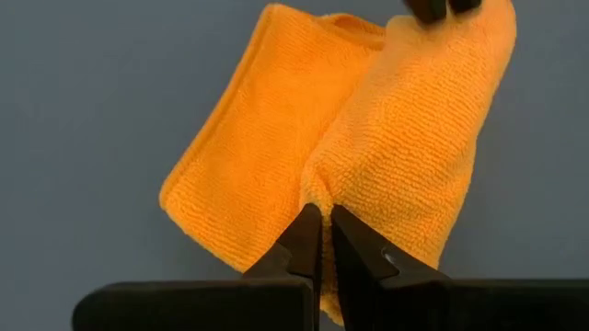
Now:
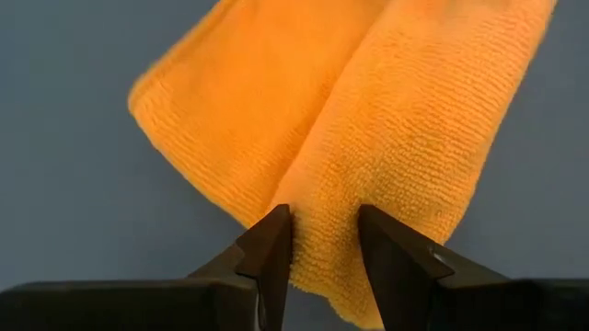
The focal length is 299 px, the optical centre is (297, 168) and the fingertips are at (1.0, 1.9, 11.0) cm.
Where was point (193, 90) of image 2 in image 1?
[211, 177]
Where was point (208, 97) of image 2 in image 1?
[224, 179]
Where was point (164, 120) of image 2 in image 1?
[190, 208]
